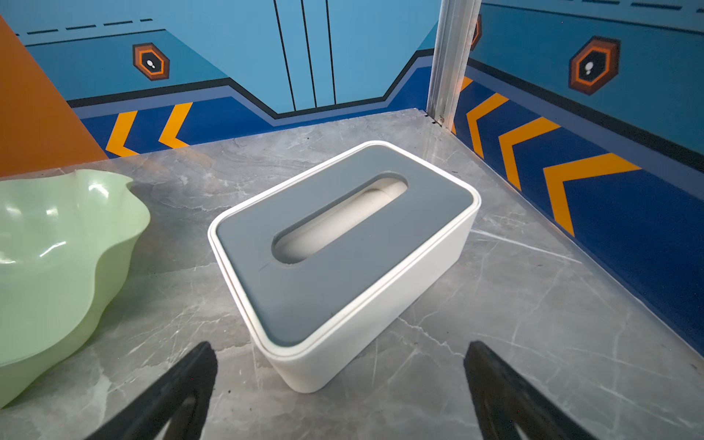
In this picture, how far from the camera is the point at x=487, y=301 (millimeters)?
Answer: Approx. 190 millimeters
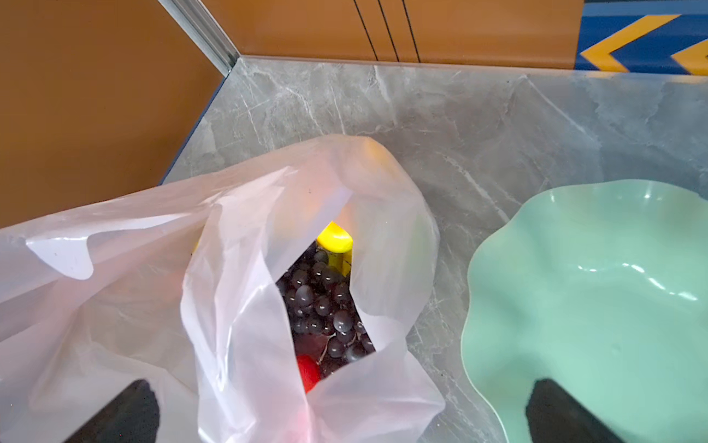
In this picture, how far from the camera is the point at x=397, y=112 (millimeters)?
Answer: Approx. 495 millimeters
